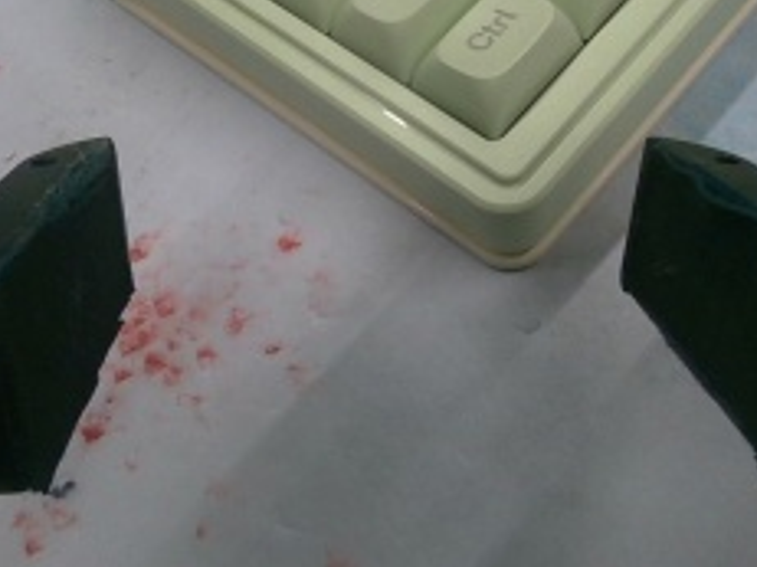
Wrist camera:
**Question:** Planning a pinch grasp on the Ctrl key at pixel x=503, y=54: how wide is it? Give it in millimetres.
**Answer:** 23

